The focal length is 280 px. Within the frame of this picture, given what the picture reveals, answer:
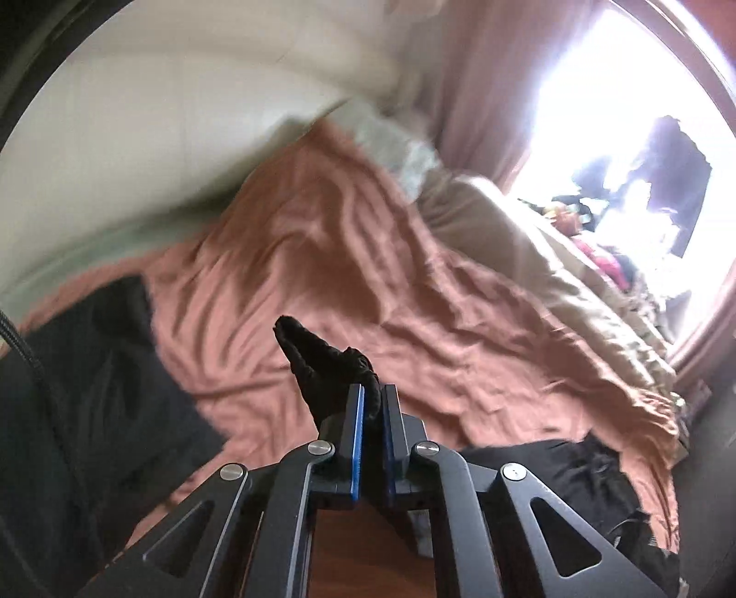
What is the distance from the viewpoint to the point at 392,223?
60.3 cm

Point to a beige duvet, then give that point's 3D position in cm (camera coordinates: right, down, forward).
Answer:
[552, 258], at (66.8, -22.0, 85.9)

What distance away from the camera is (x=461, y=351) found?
20.81 inches

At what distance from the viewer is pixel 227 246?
465mm

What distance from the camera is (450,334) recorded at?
21.71 inches

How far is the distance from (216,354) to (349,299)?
0.250 metres

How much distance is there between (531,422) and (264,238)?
0.606 m

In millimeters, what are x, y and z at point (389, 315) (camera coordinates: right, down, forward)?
(37, -5, 516)

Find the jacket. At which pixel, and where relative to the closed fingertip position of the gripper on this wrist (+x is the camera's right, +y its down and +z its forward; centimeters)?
(575, 483), offset (35.8, 25.1, 19.8)

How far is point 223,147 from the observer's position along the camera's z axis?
18.45 inches

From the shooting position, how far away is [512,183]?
3.637 ft

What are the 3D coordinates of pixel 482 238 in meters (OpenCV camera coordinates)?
(0.341, -0.241, 0.778)

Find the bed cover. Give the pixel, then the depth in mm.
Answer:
(368, 276), 516 mm

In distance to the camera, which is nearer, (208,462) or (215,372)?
(208,462)

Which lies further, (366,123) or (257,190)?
(366,123)

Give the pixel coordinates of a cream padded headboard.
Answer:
(161,115)

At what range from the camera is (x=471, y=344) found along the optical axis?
0.559 m

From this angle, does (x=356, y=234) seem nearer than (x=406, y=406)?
No

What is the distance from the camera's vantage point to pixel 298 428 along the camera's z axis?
30.4 cm

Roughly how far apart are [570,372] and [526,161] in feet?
3.279

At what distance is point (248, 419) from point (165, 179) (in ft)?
1.569
